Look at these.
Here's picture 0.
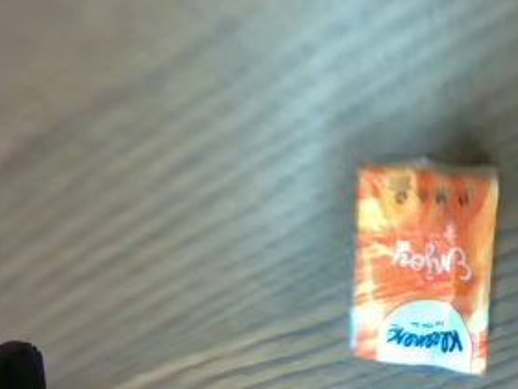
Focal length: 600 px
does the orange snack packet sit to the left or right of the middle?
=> Right.
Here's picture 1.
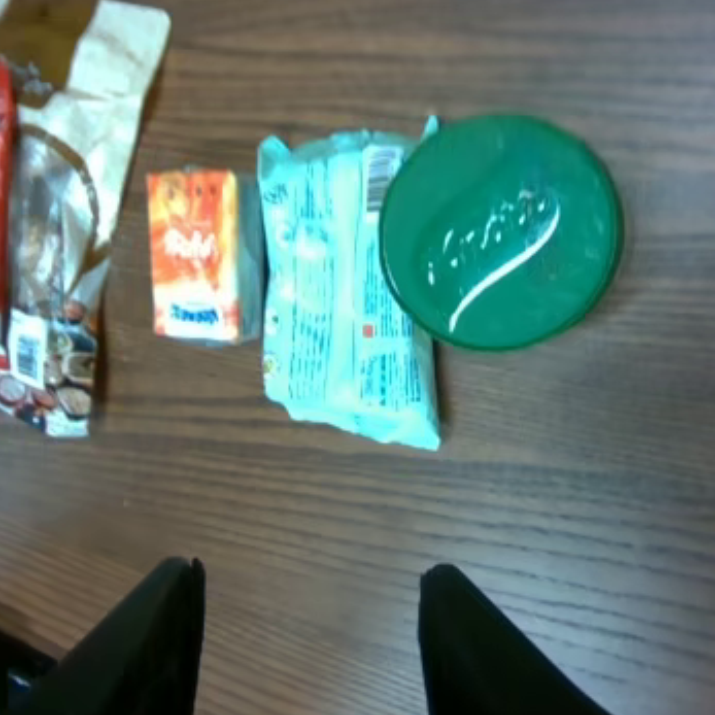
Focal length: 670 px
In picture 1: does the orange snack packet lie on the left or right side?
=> Left.
